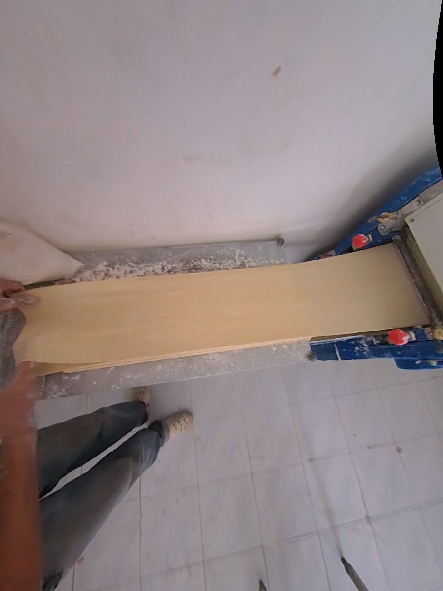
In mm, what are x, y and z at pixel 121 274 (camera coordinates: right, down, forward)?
(-296, -61, 550)

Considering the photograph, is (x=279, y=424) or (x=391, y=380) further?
(x=391, y=380)

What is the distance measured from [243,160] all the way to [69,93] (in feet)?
0.915

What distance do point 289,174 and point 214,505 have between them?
155.4cm

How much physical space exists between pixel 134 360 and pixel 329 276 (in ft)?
1.892

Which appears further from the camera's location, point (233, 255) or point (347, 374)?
point (347, 374)

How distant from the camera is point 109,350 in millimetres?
456

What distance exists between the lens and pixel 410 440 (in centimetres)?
110.9

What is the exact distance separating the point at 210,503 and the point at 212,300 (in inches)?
48.41

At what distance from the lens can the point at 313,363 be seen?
117.0 cm

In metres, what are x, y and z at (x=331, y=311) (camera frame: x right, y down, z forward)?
(0.304, 0.045, 0.514)

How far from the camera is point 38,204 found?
40.1 cm

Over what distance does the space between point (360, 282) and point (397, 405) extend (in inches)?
49.36

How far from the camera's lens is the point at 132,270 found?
0.554 m

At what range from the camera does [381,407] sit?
121.6 cm

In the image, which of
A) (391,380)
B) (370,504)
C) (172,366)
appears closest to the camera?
(172,366)

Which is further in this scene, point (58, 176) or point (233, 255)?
point (233, 255)

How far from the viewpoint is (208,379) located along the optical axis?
4.070ft

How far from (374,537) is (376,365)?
0.953 metres

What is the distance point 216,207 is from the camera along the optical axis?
18.48 inches

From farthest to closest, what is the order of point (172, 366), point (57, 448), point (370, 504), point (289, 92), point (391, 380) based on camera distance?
point (391, 380) > point (370, 504) > point (57, 448) > point (172, 366) > point (289, 92)

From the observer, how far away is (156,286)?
518 millimetres

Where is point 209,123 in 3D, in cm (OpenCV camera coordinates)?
(-1.9, -27.5, 29.9)
